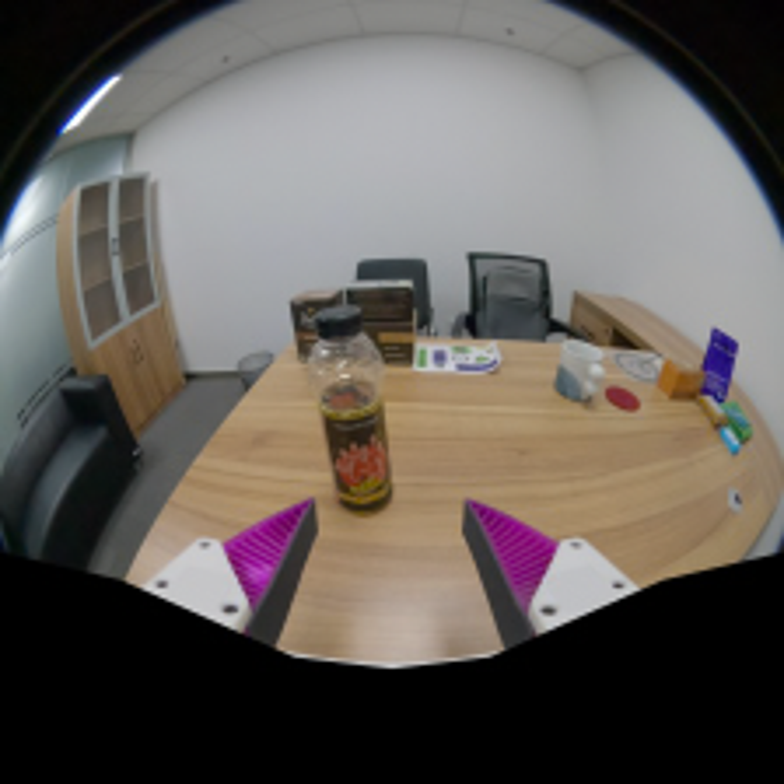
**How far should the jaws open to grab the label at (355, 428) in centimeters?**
5.5 cm

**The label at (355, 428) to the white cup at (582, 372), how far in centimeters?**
43.1 cm

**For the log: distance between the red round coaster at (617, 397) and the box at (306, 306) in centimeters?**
68.7 cm

